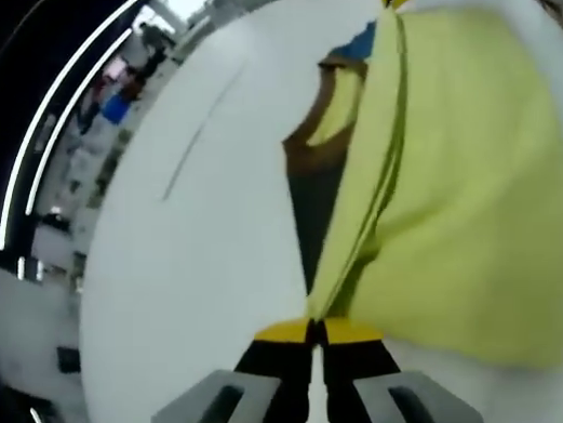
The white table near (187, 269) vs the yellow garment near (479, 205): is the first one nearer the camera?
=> No
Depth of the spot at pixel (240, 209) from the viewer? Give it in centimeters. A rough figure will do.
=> I'd say 21 centimeters.
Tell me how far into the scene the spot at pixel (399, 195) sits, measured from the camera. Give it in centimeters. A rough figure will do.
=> 13 centimeters or so.
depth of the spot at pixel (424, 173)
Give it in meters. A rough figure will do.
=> 0.12 meters.
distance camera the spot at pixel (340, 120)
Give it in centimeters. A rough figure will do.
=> 18 centimeters.
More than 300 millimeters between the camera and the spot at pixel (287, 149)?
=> No
